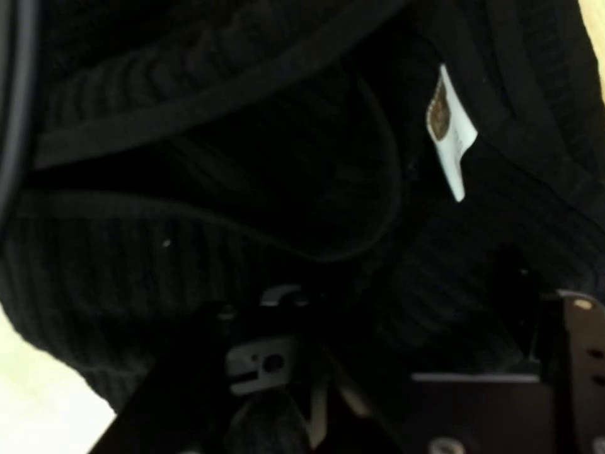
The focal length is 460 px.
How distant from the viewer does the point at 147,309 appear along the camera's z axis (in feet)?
0.433

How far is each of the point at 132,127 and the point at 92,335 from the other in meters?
0.058

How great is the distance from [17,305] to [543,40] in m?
0.188

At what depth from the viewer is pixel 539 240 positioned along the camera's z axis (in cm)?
15.3

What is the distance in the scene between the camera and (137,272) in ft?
0.425

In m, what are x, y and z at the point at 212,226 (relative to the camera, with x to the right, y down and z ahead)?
(-0.025, 0.000, 0.131)

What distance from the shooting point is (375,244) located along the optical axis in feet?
0.488

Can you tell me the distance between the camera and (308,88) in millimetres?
135

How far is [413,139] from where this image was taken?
14.2 cm

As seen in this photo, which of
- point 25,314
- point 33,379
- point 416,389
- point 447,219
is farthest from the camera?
point 33,379

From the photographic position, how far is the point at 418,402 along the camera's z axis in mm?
76

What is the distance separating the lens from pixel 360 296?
0.150m

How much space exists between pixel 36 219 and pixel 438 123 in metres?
0.118

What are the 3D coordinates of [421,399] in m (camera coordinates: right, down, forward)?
(0.020, 0.029, 0.077)

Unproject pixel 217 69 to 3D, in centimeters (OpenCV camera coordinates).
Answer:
(-2.0, -3.8, 11.4)

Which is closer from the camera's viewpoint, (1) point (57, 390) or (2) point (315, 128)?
(2) point (315, 128)

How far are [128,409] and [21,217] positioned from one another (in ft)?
0.221

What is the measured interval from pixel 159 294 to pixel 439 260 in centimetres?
8.9

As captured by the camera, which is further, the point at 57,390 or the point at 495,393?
the point at 57,390

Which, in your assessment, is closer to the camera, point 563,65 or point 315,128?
point 315,128

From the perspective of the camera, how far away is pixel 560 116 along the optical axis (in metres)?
0.166

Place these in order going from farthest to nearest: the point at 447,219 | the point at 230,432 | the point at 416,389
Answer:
the point at 447,219 > the point at 230,432 > the point at 416,389

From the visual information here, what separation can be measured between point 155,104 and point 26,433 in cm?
16.0
